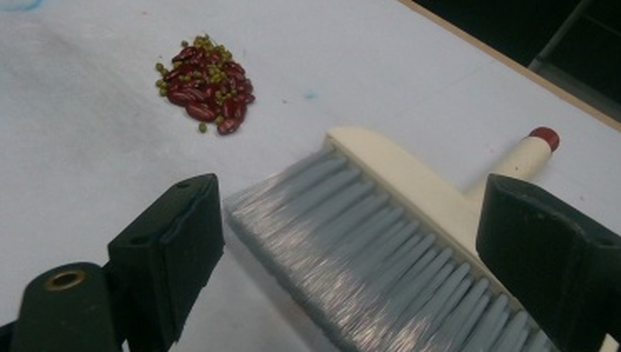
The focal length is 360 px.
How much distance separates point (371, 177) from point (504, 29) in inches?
67.16

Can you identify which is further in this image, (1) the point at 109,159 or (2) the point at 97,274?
(1) the point at 109,159

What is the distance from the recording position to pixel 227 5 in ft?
1.04

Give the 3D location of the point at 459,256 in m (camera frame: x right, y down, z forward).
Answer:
(0.070, 0.037, 0.166)

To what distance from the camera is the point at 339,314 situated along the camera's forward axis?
0.14m

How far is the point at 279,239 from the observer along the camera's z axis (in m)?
0.16

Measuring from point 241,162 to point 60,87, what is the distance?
10.4 centimetres

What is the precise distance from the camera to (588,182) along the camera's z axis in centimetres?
27.3

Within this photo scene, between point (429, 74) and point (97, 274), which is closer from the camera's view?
point (97, 274)

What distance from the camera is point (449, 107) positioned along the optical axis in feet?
0.98

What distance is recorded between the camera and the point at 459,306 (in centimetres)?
15.4

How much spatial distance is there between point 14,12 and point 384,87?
9.87 inches

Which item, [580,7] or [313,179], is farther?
[580,7]

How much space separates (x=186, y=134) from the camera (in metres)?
0.20

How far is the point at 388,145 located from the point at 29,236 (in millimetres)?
167

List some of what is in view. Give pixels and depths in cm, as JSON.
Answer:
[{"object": "grey bristles", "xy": [386, 261], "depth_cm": 16.1}]

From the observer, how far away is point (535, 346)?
14.8 centimetres

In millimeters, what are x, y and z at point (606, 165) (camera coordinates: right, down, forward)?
(255, -9, 302)
